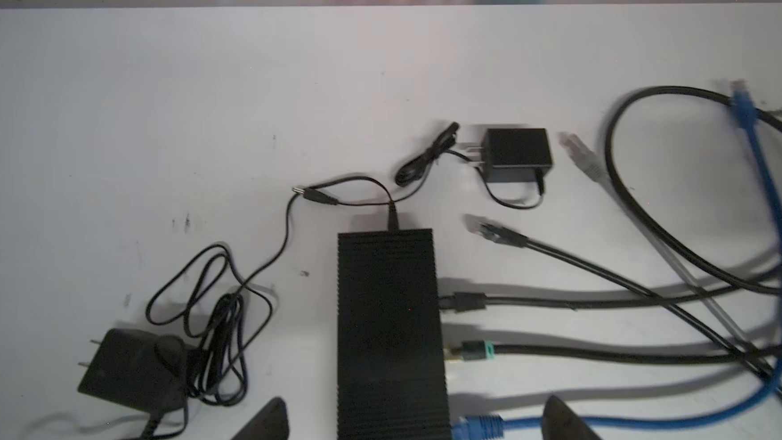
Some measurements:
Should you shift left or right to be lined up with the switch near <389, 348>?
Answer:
left
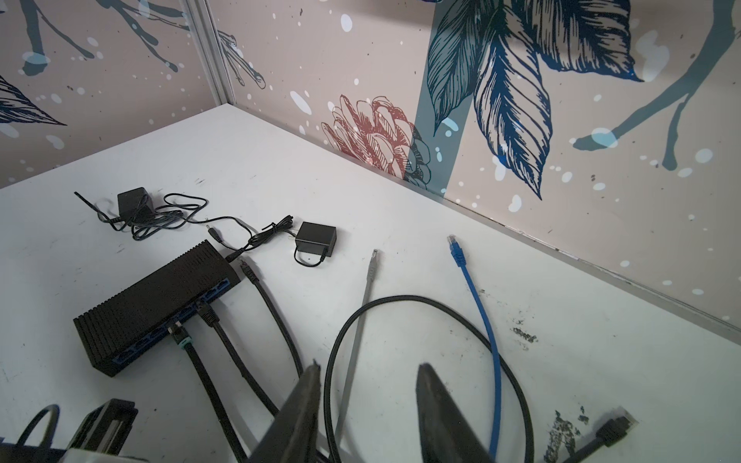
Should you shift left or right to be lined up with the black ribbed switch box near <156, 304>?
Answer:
left
